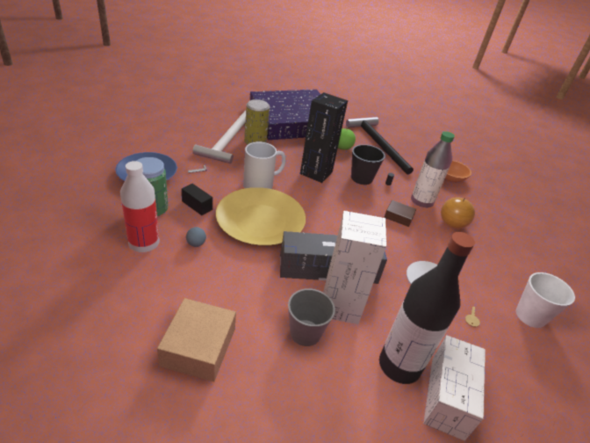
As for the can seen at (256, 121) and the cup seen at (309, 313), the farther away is the can.
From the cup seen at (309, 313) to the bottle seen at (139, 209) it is 38.0 cm.
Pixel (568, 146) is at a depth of 154.1 cm.
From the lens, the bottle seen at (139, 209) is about 83.5 cm away.
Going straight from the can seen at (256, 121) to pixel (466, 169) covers 61.9 cm.
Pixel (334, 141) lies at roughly 112.5 cm from the camera.
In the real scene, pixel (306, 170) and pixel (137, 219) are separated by 49.7 cm, point to point.
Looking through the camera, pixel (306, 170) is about 118.6 cm away.
